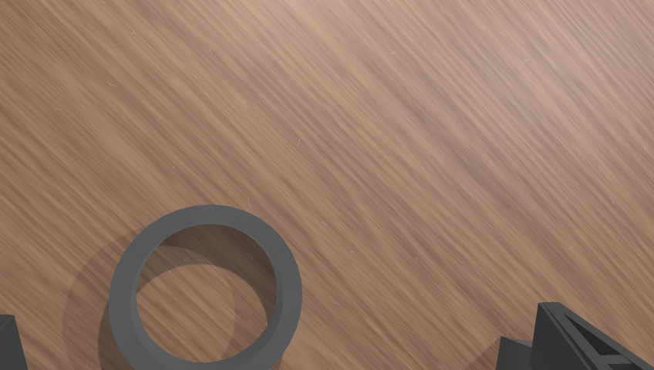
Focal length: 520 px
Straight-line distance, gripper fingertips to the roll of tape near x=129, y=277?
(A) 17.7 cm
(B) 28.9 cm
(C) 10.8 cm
A

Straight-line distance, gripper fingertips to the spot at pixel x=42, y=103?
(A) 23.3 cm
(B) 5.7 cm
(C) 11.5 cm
A

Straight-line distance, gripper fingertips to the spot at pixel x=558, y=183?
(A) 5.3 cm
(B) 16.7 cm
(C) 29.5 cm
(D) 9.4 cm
C

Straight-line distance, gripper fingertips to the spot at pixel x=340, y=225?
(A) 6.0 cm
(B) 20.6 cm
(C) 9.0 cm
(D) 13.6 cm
B

